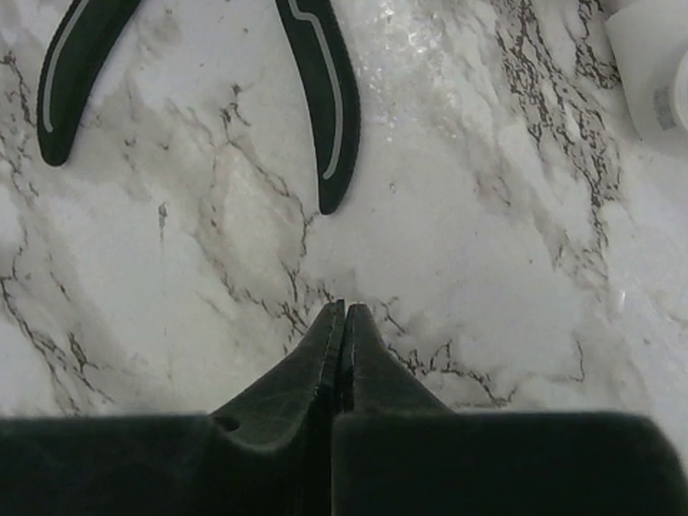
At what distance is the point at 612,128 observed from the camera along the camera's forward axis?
0.582 feet

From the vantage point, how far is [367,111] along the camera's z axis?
0.631 ft

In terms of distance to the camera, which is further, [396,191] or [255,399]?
[396,191]

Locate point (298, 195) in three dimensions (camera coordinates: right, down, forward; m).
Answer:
(-0.016, -0.022, 0.202)

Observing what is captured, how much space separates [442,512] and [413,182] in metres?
0.169

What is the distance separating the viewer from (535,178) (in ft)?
0.606

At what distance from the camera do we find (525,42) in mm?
179

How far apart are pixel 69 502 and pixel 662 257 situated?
0.192 m

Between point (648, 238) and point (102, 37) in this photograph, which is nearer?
point (648, 238)

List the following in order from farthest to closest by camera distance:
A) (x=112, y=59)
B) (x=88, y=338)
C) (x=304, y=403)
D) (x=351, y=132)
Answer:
(x=88, y=338) → (x=112, y=59) → (x=351, y=132) → (x=304, y=403)

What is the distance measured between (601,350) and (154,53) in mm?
190

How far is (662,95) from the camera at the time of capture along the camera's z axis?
137 mm

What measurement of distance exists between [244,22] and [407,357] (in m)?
0.132

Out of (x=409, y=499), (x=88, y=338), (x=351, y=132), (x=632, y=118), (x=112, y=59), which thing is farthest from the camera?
(x=88, y=338)

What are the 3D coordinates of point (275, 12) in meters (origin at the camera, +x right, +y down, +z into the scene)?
(-0.024, -0.085, 0.193)

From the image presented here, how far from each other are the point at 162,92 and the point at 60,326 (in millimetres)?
102

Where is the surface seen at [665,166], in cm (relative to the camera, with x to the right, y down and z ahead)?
(10.5, -3.0, 17.6)

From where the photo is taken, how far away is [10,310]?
0.768 ft

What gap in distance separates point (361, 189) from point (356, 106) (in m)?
0.029

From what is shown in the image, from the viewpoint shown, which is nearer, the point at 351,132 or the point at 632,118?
the point at 632,118

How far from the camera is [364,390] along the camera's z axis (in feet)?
0.284

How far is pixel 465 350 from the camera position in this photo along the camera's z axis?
19.8cm

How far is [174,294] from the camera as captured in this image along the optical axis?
21.8 cm
